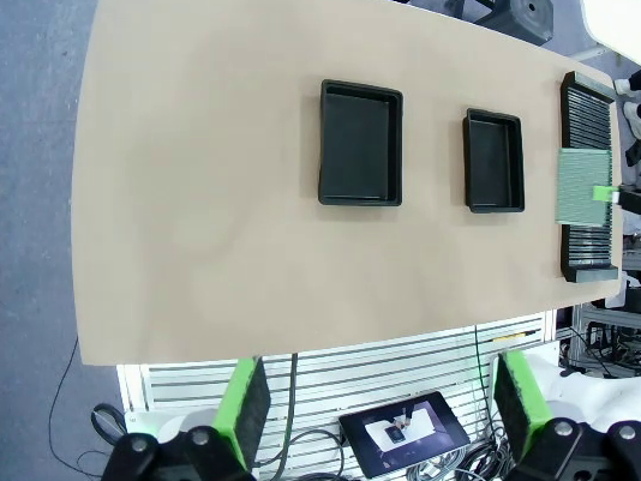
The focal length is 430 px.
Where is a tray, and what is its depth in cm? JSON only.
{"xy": [361, 116], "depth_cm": 68.0}
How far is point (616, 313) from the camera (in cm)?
186.7
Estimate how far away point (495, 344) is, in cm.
100.2
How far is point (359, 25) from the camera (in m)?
0.68
